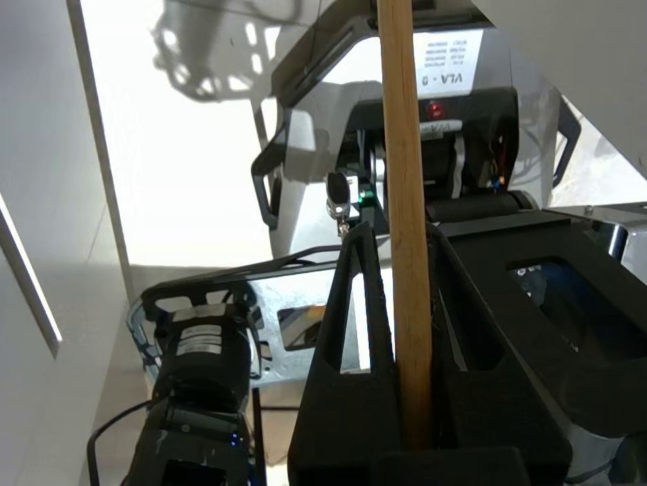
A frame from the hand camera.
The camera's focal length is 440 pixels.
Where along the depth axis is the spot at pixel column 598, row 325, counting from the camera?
15.2 in

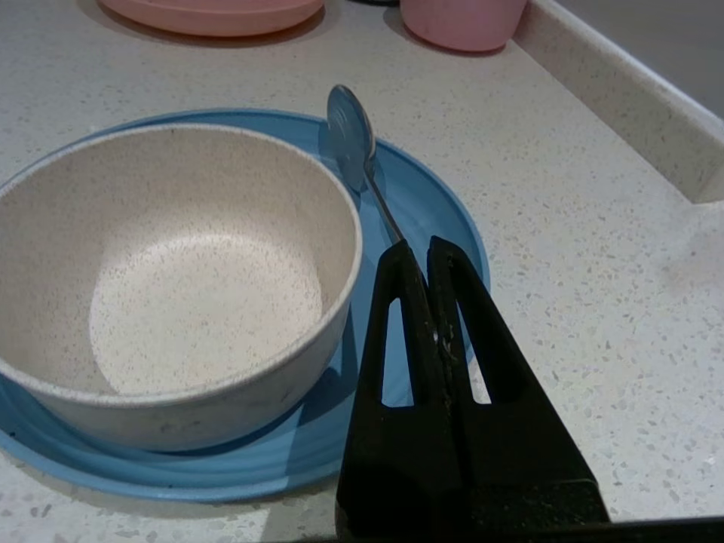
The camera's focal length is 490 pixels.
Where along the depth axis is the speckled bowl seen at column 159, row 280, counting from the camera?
8.1 in

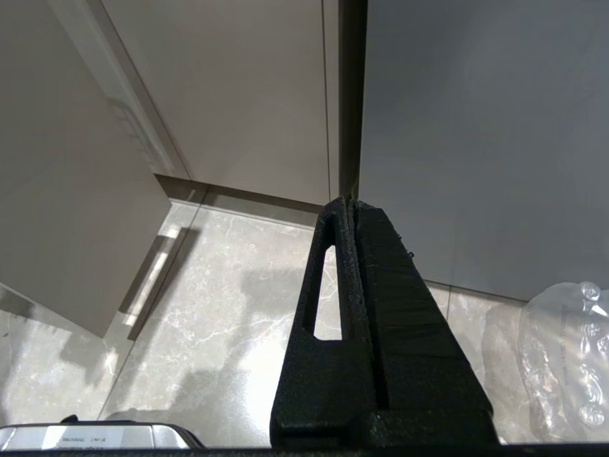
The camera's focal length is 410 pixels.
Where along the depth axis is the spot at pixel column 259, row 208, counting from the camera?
39.1 in

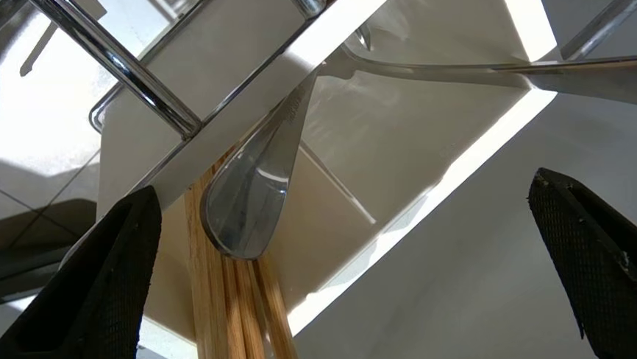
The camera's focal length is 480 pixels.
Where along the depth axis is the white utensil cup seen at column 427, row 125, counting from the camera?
7.1 in

